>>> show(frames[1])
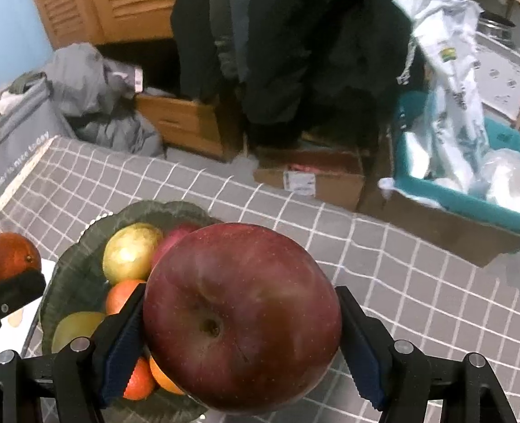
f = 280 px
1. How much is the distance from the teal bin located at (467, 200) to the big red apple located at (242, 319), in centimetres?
43.8 centimetres
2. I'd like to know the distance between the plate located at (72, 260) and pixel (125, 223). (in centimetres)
8.0 centimetres
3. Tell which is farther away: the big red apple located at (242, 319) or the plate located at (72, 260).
the plate
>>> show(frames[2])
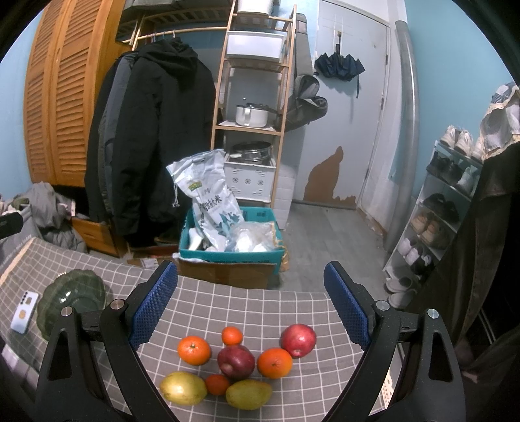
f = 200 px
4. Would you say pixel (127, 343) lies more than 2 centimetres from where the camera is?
yes
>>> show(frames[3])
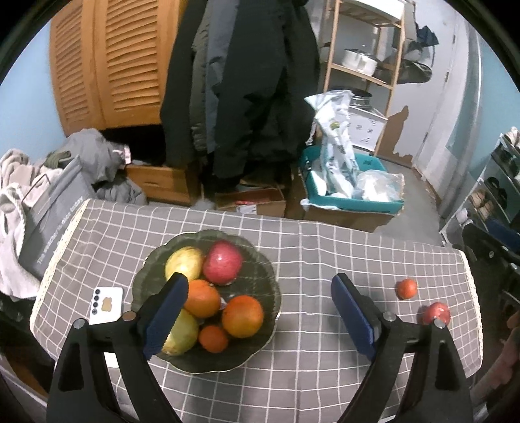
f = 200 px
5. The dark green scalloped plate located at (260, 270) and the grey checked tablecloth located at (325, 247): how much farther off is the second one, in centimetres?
5.6 centimetres
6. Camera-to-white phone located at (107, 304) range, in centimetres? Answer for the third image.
26.4 centimetres
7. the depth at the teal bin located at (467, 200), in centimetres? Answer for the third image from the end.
35.4 centimetres
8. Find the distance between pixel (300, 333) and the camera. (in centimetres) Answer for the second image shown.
32.0 centimetres
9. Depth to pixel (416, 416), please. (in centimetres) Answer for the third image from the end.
4.5 centimetres
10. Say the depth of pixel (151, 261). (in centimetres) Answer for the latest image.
30.6 centimetres
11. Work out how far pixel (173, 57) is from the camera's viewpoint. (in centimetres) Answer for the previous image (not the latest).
55.3 centimetres
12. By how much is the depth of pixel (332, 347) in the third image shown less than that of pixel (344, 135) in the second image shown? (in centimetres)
123.1 centimetres
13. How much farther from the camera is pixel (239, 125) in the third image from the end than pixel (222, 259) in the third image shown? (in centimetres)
54.1 centimetres
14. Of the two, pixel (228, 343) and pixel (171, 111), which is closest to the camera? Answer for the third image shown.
pixel (228, 343)
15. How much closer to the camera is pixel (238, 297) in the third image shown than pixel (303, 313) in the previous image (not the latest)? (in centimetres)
15.0 centimetres
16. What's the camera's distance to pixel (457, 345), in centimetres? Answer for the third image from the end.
21.9 centimetres
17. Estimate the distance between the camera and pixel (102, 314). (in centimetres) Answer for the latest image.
24.8 centimetres
